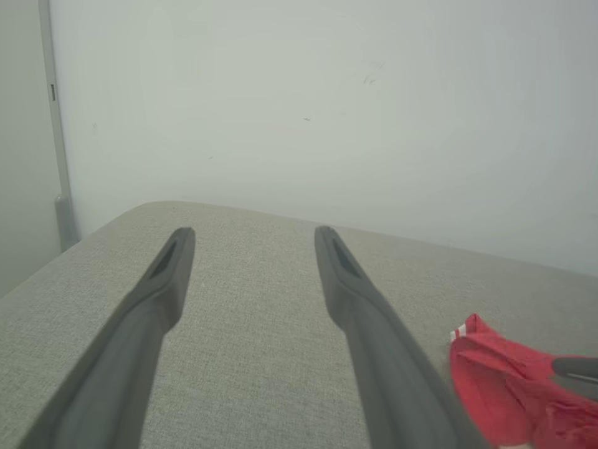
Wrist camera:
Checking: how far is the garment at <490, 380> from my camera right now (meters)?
It's 0.270 meters away.

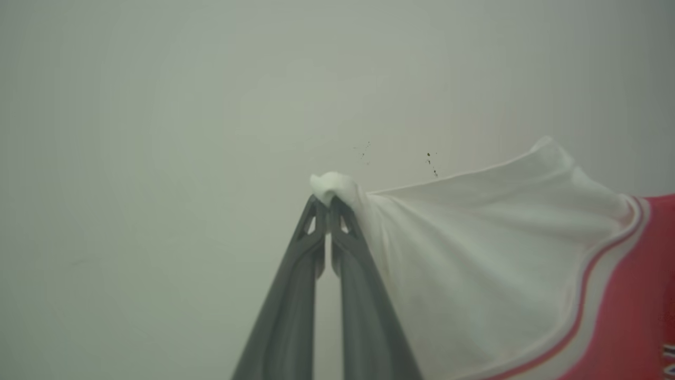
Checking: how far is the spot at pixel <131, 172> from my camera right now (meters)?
It's 0.388 meters away.

